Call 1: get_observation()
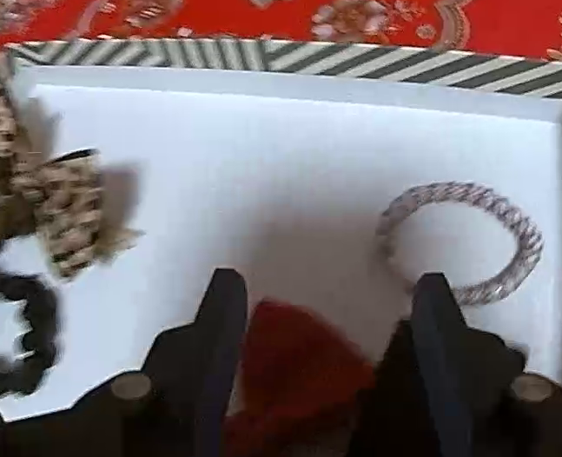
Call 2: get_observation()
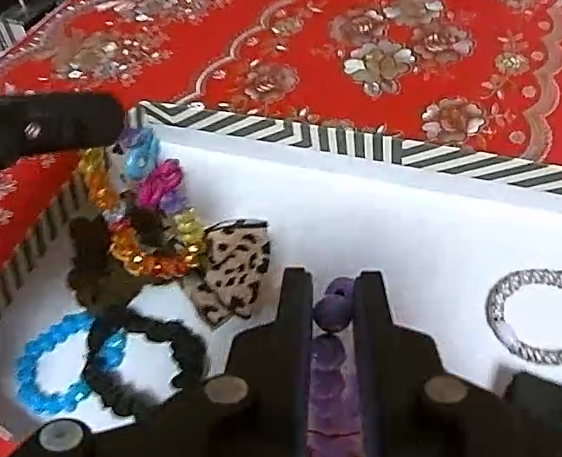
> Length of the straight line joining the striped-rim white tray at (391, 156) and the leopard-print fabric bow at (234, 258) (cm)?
about 10.7 centimetres
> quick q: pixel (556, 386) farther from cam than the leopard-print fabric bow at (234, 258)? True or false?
false
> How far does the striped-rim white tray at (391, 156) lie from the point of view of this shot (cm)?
about 29.5 centimetres
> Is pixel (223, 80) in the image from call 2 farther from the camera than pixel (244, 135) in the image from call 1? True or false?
true
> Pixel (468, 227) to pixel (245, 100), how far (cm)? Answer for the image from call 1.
about 12.8 centimetres
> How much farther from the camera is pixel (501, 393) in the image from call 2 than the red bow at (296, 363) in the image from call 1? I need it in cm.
4.8 centimetres
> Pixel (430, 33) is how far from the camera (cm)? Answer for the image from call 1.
about 26.9 centimetres
